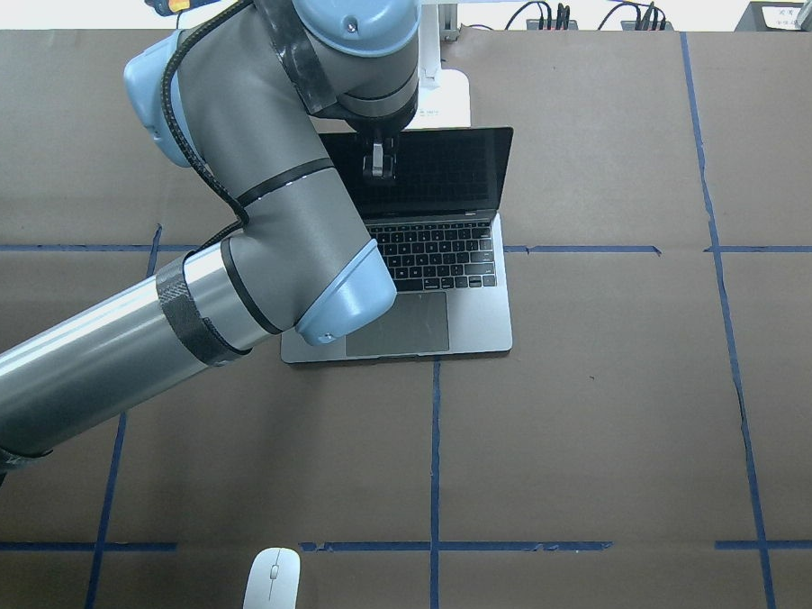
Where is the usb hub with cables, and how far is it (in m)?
(562, 12), 1.134 m
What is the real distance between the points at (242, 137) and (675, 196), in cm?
71.4
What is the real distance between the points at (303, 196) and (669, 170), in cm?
70.3
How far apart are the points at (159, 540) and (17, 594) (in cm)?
16.5
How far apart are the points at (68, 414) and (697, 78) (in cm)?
98.8
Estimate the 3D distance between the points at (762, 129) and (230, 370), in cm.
86.8
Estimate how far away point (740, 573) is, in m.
0.750
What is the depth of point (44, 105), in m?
0.977
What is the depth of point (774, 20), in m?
1.087
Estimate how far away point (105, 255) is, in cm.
89.1
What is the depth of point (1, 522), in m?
0.761
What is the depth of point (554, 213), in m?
0.925
